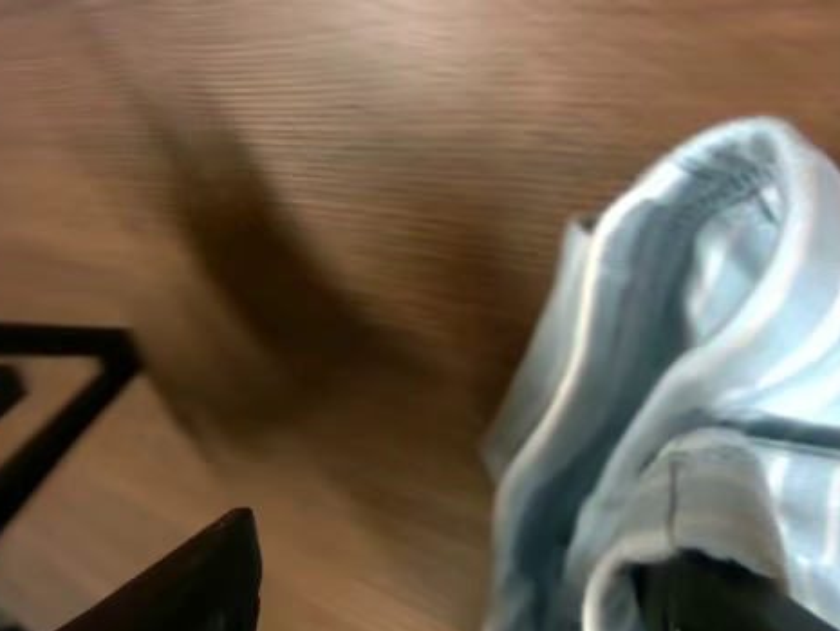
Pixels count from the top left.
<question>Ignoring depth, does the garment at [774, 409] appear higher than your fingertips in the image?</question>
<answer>Yes.</answer>
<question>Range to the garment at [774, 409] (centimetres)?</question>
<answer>Approx. 12.1 centimeters.</answer>
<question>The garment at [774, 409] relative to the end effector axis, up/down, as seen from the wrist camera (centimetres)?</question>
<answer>Up 0.4 centimeters.</answer>
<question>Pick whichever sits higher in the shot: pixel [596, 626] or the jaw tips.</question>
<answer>The jaw tips.</answer>
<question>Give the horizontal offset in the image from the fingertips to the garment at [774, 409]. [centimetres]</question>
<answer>Right 6.5 centimeters.</answer>
